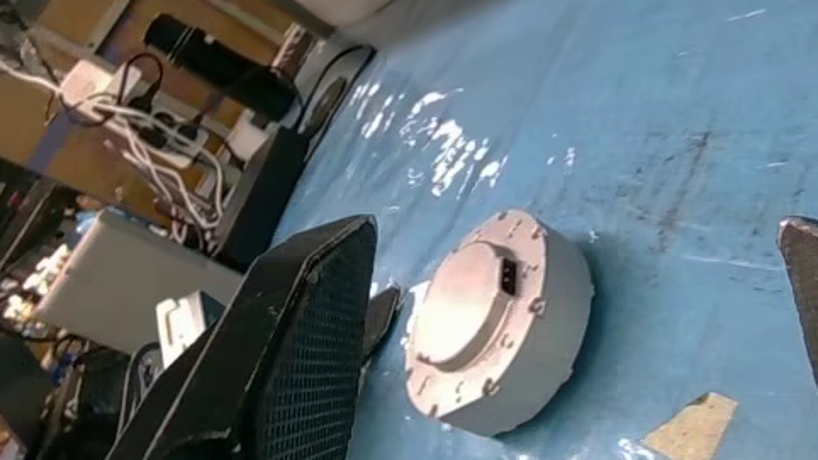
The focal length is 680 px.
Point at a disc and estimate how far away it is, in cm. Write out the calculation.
Pixel: (491, 319)
Edge pixels: (460, 428), (536, 219)
Size in pixels = sqrt((536 - 460)^2 + (428 - 219)^2) = 222 px
Actual size: about 8.8 cm
Distance from the camera = focal length * actual size / size in pixels = 680 * 8.8 / 222 = 27.0 cm
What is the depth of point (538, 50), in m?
0.47
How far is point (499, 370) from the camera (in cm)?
24.8
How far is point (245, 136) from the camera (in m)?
1.06
